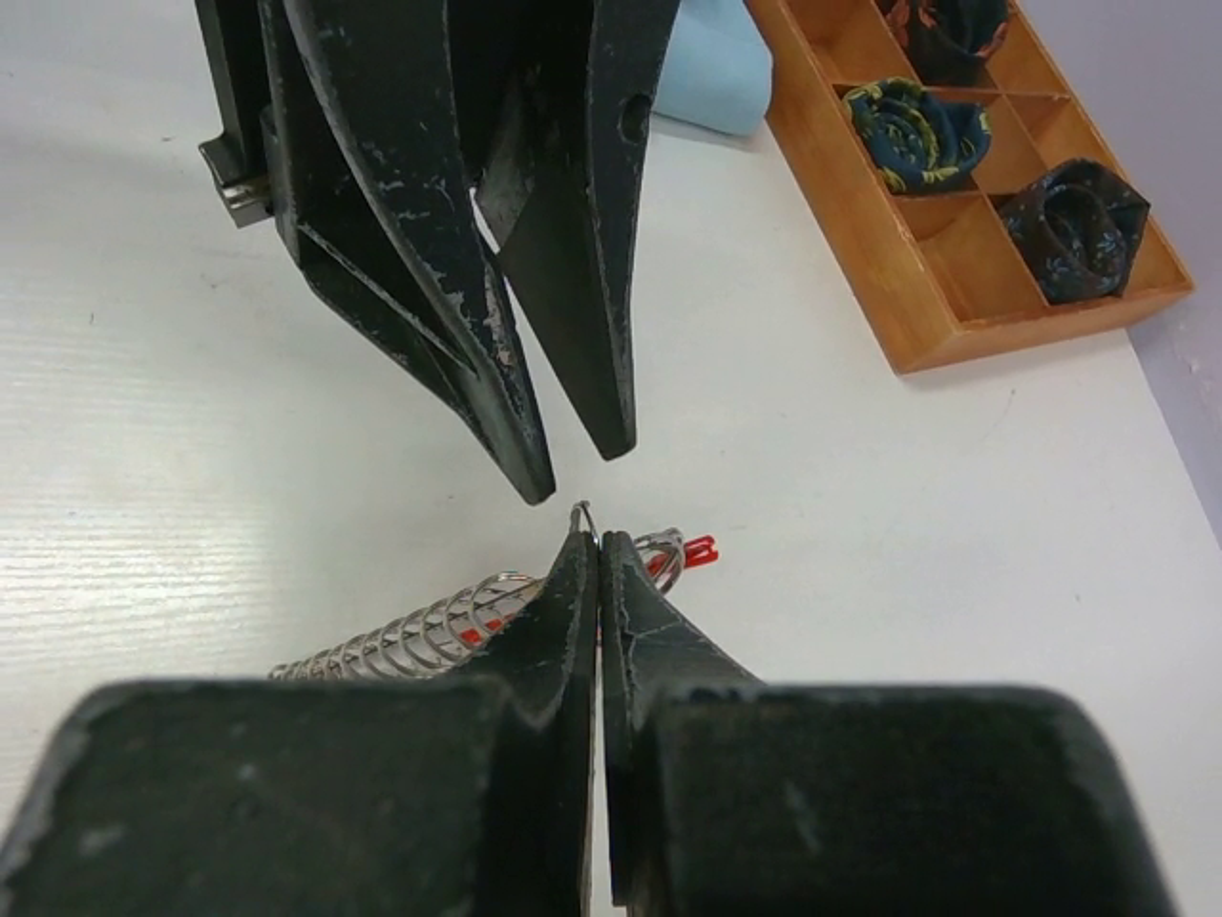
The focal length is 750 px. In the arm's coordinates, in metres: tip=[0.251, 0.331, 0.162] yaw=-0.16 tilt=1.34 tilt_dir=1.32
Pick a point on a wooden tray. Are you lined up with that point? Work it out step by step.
Wooden tray: at (913, 253)
Spot straight below the gripper: (445, 665)
Offset right in the picture ≈ 0.221 m
Offset up in the picture ≈ 0.224 m
Picture right, in the arm's axes = (cos(yaw), sin(yaw)) = (cos(-0.16), sin(-0.16)) = (0.987, -0.159)
Picture up, in the arm's axes = (-sin(yaw), cos(yaw)) = (0.159, 0.987)
Move = offset right × picture right + offset up × picture up = 0.221 × (0.987, -0.159) + 0.224 × (0.159, 0.987) = (0.254, 0.186) m
Goal = tip + move = (0.251, 0.331) + (0.254, 0.186) = (0.505, 0.517) m
Length of the move = √(0.254² + 0.186²) = 0.315 m
Lined up (within 0.02 m)? 0.315 ≥ 0.02, so no
